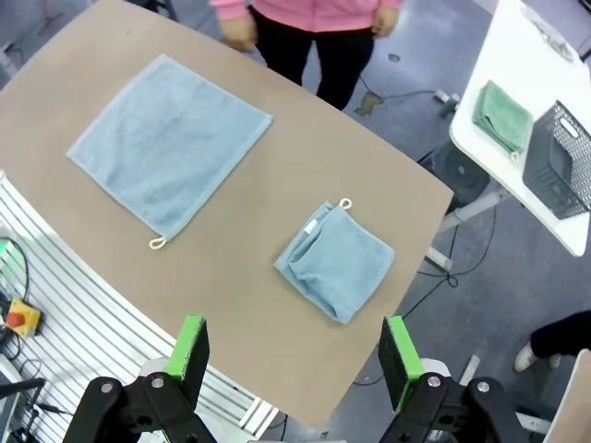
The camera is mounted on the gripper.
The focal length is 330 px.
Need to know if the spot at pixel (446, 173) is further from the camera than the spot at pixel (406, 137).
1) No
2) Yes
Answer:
1
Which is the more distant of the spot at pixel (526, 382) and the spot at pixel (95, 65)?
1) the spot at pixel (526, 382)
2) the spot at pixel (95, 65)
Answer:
1
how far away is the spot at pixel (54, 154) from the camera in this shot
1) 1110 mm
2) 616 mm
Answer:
2
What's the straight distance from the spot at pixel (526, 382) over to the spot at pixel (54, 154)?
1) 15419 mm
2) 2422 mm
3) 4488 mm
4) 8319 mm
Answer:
2
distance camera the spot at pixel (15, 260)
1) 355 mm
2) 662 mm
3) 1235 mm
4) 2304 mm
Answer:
2
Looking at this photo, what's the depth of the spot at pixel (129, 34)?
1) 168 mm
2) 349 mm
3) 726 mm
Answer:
3
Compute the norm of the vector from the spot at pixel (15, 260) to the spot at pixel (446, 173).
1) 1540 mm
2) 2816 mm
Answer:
1
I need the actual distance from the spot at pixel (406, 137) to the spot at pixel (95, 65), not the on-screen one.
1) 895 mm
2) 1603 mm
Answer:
2
